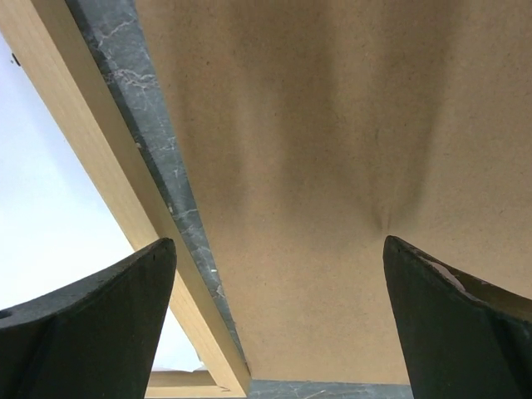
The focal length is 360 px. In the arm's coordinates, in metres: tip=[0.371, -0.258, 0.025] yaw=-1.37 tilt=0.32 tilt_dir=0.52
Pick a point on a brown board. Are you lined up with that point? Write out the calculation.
Brown board: at (412, 120)
Spot straight below the gripper: (280, 227)
Gap right in the picture ≈ 0.047 m
Gap up in the picture ≈ 0.053 m
Picture right, in the arm's axes = (cos(yaw), sin(yaw)) = (cos(-1.37), sin(-1.37)) = (0.199, -0.980)
Picture up, in the arm's axes = (-sin(yaw), cos(yaw)) = (0.980, 0.199)
Move = gap right × picture right + gap up × picture up = 0.047 × (0.199, -0.980) + 0.053 × (0.980, 0.199) = (0.061, -0.036) m
Goal = tip + move = (0.371, -0.258) + (0.061, -0.036) = (0.432, -0.294) m
Length of the move = √(0.061² + (-0.036)²) = 0.071 m
Lined up (within 0.02 m)? 0.071 ≥ 0.02, so no
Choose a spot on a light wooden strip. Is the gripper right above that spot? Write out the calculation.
Light wooden strip: at (35, 22)
Spot straight below the gripper: (280, 227)
Gap right in the picture ≈ -0.072 m
Gap up in the picture ≈ 0.084 m
Picture right, in the arm's axes = (cos(yaw), sin(yaw)) = (cos(-1.37), sin(-1.37)) = (0.199, -0.980)
Picture up, in the arm's axes = (-sin(yaw), cos(yaw)) = (0.980, 0.199)
Move = gap right × picture right + gap up × picture up = -0.072 × (0.199, -0.980) + 0.084 × (0.980, 0.199) = (0.068, 0.087) m
Goal = tip + move = (0.371, -0.258) + (0.068, 0.087) = (0.439, -0.171) m
Length of the move = √(0.068² + 0.087²) = 0.110 m
Lined up (within 0.02 m)? 0.110 ≥ 0.02, so no
